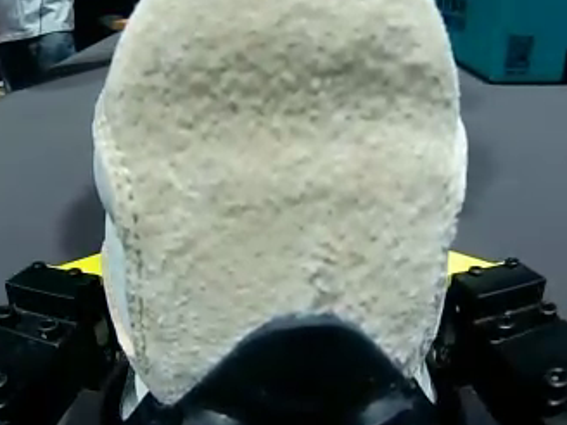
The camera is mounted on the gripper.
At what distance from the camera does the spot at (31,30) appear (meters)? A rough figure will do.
About 0.99 meters
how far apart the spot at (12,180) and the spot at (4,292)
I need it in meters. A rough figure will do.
About 0.11 meters
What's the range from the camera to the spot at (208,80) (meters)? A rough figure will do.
About 0.05 meters
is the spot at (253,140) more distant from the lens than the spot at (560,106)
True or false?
False
